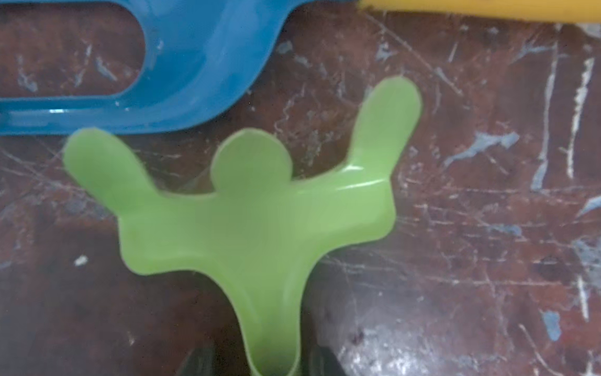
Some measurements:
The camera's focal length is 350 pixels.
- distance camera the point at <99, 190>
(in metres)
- Estimated at 0.084 metres.
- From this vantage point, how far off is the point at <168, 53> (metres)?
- Looks like 0.083 metres.
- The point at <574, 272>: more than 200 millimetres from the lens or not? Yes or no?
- no
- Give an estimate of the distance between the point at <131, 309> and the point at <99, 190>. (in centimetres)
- The distance is about 3.2 centimetres.
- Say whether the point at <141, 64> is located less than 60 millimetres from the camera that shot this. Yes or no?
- no
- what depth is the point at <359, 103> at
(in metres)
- 0.098 metres.
